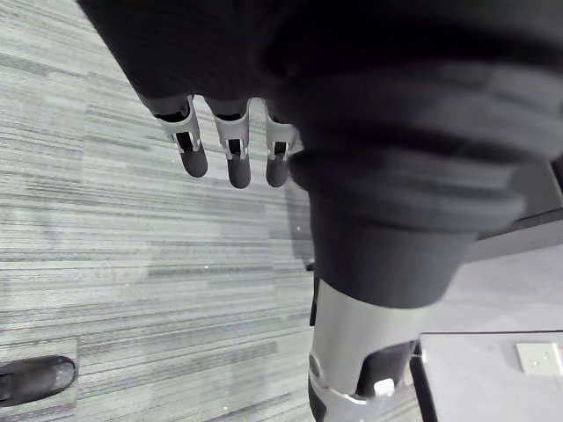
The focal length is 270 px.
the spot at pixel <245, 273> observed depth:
68.9cm
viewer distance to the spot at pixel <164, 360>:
52.9cm
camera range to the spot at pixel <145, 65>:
6.8cm
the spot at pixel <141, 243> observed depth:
55.6cm
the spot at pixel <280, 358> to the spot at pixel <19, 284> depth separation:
25.7cm
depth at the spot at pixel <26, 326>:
42.1cm
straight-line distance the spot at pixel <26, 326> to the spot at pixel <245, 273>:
41.0cm
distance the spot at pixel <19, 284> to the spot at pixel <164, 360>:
27.6cm
